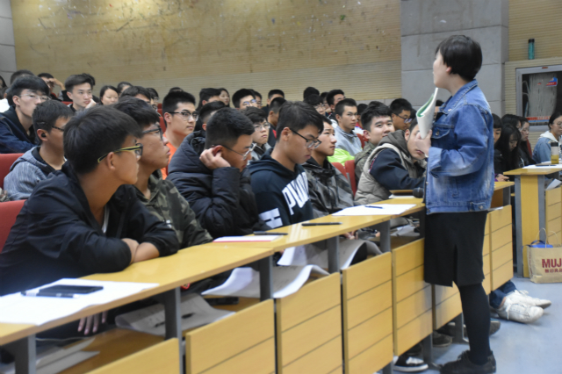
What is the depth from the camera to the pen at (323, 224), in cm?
319.9
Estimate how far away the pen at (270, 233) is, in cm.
295.2
